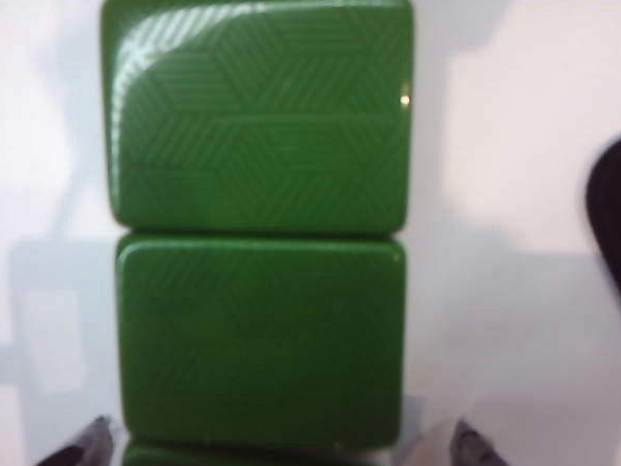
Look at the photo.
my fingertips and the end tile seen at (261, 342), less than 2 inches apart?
yes
